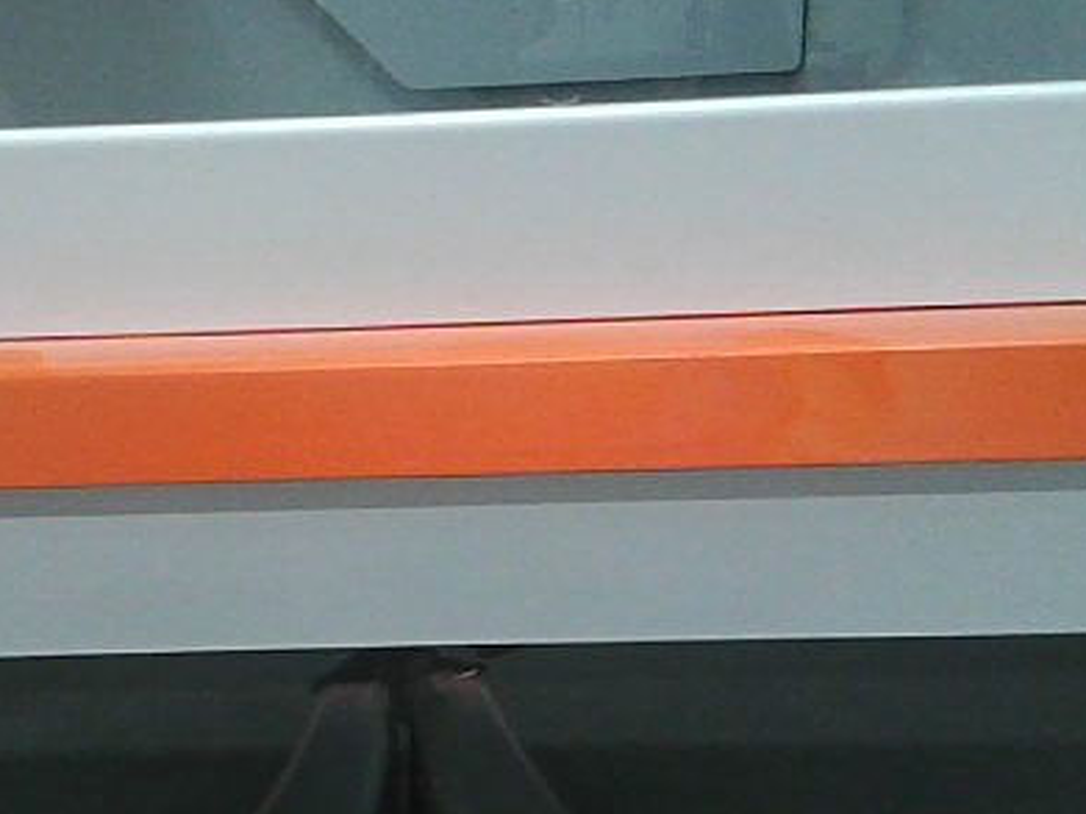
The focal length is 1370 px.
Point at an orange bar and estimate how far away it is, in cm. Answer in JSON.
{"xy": [393, 395], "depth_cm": 23.1}
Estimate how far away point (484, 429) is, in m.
0.23
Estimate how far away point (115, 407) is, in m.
0.23
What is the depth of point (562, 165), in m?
0.24
